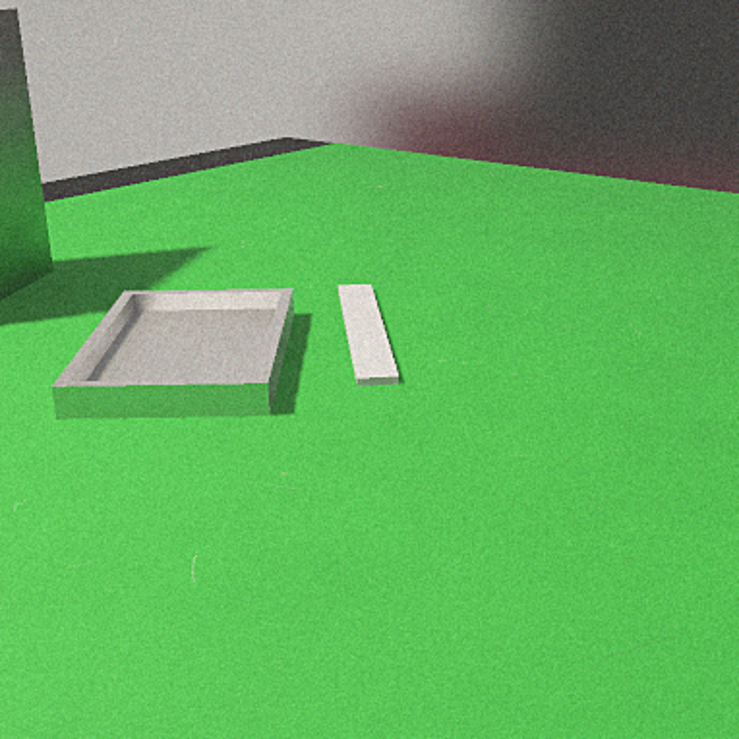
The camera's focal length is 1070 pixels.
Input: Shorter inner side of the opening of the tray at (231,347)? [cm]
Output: around 8 cm
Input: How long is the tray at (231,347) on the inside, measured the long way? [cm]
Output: around 12 cm
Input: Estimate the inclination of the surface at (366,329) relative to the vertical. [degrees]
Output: around 90 degrees
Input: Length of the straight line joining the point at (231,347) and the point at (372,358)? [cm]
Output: around 7 cm
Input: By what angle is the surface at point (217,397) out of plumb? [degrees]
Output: around 0 degrees
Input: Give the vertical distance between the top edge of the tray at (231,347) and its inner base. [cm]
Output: around 1 cm
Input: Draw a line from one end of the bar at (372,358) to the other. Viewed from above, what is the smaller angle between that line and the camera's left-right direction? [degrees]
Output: around 85 degrees
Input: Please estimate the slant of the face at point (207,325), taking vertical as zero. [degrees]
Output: around 90 degrees
